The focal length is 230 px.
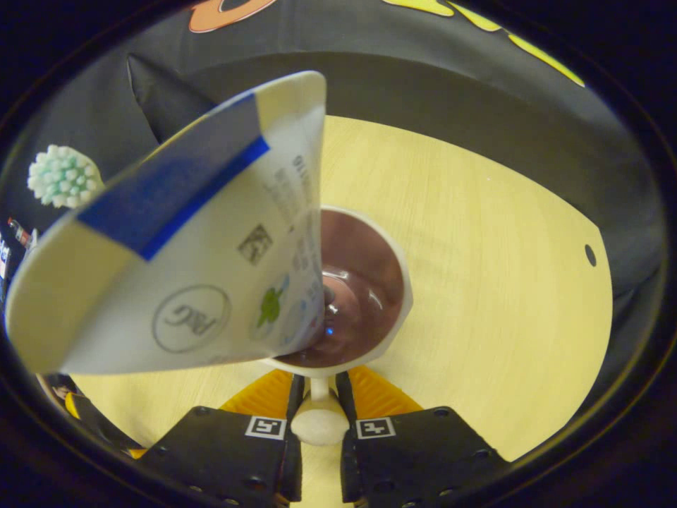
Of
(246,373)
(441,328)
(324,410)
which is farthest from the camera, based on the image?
(441,328)

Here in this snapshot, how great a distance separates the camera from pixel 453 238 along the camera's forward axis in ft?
0.674

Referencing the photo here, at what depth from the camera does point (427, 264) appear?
0.192 m

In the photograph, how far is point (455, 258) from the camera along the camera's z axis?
195 millimetres

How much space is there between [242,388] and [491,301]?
23.3 cm

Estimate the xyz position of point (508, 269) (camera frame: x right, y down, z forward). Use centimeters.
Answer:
(18.2, 1.7, 19.0)

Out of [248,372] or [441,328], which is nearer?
[248,372]

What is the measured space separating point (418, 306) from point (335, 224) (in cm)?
11.4

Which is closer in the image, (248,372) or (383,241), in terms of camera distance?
(383,241)

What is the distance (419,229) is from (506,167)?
0.858ft

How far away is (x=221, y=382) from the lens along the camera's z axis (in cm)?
13.6

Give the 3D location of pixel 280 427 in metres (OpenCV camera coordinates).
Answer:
(-0.019, 0.070, 0.055)

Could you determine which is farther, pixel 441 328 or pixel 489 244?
pixel 489 244

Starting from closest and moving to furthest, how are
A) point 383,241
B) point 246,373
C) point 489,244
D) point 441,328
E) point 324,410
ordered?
1. point 324,410
2. point 383,241
3. point 246,373
4. point 441,328
5. point 489,244

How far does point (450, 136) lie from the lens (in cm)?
31.0

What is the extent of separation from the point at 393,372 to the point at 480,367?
0.084 meters

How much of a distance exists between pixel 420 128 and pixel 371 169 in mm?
185

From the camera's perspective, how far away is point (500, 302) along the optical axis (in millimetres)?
174

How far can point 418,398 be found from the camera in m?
0.136

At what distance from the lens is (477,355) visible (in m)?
0.151

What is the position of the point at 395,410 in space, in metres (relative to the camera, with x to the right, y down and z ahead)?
(0.025, 0.072, 0.069)

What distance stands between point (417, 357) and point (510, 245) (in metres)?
0.179

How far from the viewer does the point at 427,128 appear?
316 millimetres
